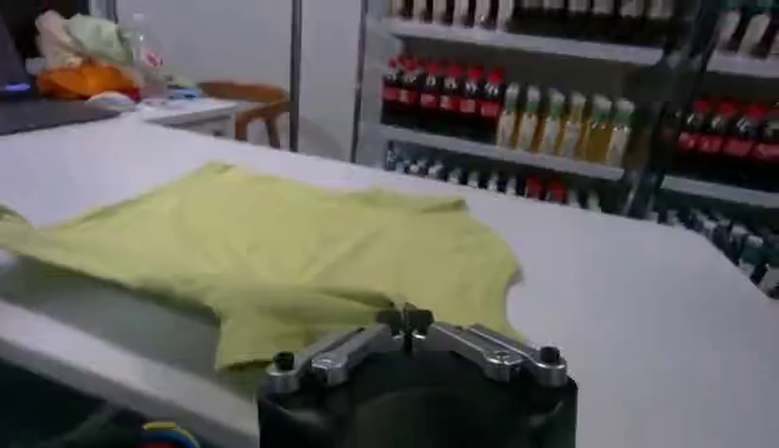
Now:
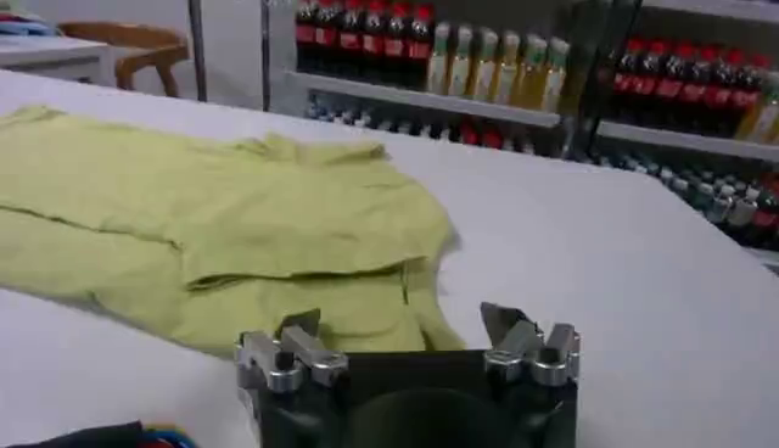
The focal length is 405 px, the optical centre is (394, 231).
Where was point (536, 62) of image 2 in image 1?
[601, 121]
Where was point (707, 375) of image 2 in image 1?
[707, 384]
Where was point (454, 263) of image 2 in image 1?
[518, 292]
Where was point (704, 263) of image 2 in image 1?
[730, 309]
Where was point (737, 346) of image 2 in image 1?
[739, 369]
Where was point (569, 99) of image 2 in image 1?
[633, 154]
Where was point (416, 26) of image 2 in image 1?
[489, 88]
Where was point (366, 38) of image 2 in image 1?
[444, 98]
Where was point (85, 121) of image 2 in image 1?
[245, 173]
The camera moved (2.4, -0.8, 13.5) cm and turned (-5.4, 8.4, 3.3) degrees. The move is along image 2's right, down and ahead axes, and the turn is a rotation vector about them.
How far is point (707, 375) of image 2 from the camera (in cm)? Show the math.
Same point in image 1: (707, 384)
Lens distortion: small
Without the rotation = (707, 384) rotated by (5.4, -8.4, -3.3) degrees = (621, 316)
Parallax in x = 621 − 707 = -86 px
Pixels from centre = 621 − 394 = 227 px
Depth = (focal length × move right − pixels from centre × move ahead) ÷ parallax = (405 × 2.4 − 227 × 13.5) ÷ (-86) = (972 − 3064.5) ÷ (-86) = -2092.5 ÷ (-86) = 24.3 cm
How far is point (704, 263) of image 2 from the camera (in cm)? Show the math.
Same point in image 1: (730, 309)
Lens distortion: small
Without the rotation = (730, 309) rotated by (5.4, -8.4, -3.3) degrees = (640, 249)
Parallax in x = 640 − 704 = -64 px
Pixels from centre = 640 − 394 = 246 px
Depth = (focal length × move right − pixels from centre × move ahead) ÷ parallax = (405 × 2.4 − 246 × 13.5) ÷ (-64) = (972 − 3321) ÷ (-64) = -2349 ÷ (-64) = 36.7 cm
